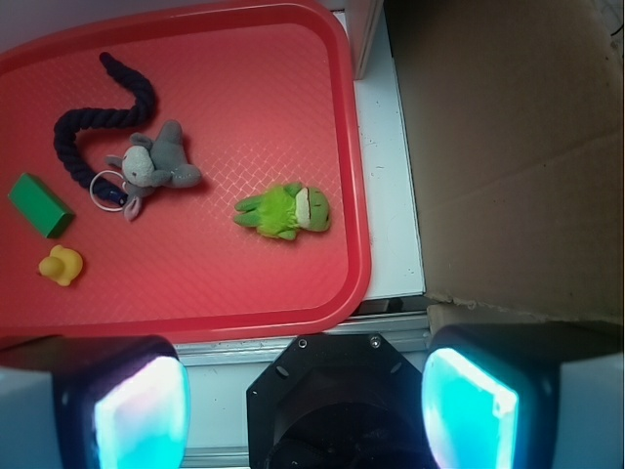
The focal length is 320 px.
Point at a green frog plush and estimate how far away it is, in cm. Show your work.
Position in the image: (285, 210)
Edges: (240, 225), (328, 200)
Apparent size = √((328 − 240)² + (225 − 200)²) = 91 px
Actual size ≈ 7.6 cm
Distance = focal length × actual size ÷ apparent size = 320 × 7.6 ÷ 91 = 26.7 cm
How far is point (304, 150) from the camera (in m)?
0.292
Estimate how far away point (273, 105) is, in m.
0.295
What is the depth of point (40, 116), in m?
0.296
